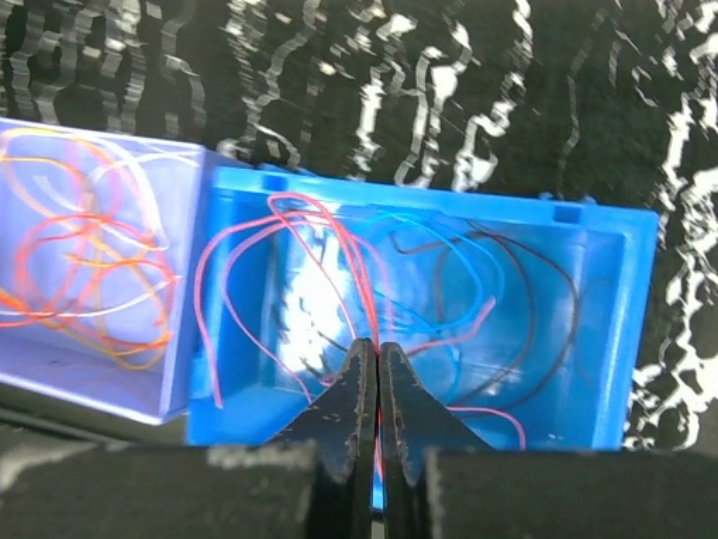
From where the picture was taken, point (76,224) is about 42.6 centimetres away.
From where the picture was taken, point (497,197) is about 23.9 centimetres away.
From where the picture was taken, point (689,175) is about 31.6 centimetres away.
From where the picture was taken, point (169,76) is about 40.9 centimetres away.
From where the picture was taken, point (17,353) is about 40.0 centimetres away.
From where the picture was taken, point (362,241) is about 36.6 centimetres away.
